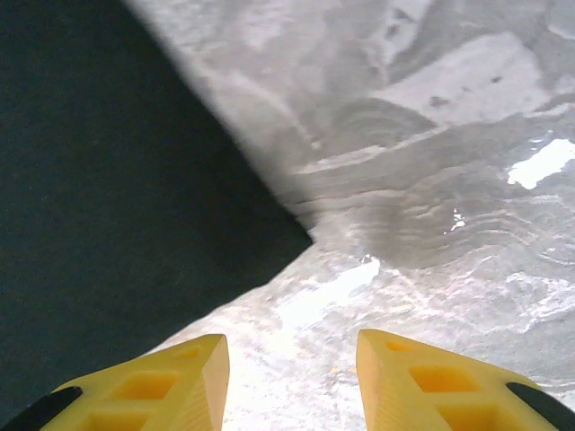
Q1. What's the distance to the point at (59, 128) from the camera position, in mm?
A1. 110

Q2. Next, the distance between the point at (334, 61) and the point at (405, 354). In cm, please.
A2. 7.1

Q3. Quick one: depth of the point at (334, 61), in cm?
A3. 8.6

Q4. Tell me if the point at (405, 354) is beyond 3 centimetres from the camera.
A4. Yes.

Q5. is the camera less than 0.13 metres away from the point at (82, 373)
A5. No.

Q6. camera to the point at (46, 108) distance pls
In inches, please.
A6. 4.3

